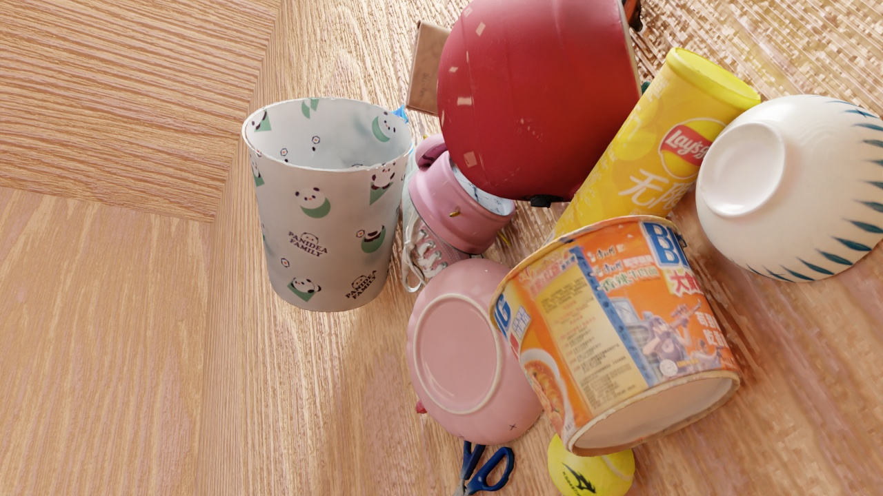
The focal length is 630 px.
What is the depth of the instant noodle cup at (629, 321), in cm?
43.6
